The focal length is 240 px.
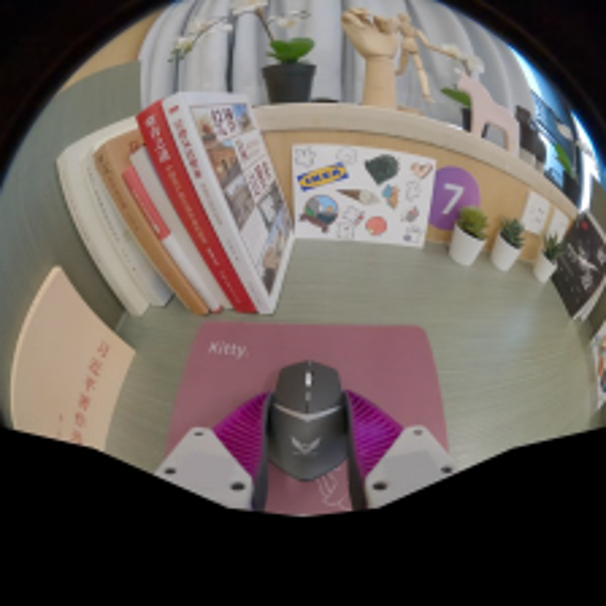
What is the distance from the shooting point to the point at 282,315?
0.273m

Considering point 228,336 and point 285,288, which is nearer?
point 228,336

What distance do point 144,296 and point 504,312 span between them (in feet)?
1.708

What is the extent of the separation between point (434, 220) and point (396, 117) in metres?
0.182

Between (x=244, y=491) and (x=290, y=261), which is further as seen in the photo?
(x=290, y=261)

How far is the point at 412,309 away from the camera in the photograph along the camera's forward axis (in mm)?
268

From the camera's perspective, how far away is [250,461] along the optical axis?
3.02 inches

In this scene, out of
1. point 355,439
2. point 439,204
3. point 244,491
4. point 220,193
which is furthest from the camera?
point 439,204

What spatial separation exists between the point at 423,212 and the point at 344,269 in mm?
159

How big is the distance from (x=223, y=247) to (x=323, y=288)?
0.140m

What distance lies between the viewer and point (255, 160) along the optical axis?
0.800 feet

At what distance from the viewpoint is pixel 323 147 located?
0.274 m

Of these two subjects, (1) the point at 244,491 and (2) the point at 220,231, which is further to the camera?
(2) the point at 220,231

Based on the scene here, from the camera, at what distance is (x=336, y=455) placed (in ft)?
0.410

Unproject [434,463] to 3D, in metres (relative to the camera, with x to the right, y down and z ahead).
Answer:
(0.050, 0.062, 0.063)

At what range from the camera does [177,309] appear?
284mm

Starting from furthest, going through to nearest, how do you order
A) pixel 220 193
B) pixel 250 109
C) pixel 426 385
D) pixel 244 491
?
1. pixel 250 109
2. pixel 426 385
3. pixel 220 193
4. pixel 244 491

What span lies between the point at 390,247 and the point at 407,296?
0.344 ft

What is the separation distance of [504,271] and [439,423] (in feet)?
1.078

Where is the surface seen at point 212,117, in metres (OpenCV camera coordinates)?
(-0.083, -0.168, 0.152)

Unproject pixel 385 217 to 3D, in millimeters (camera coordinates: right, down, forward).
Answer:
(126, -129, 332)

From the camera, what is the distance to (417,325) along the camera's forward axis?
0.821 feet

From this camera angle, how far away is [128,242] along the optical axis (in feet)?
0.702
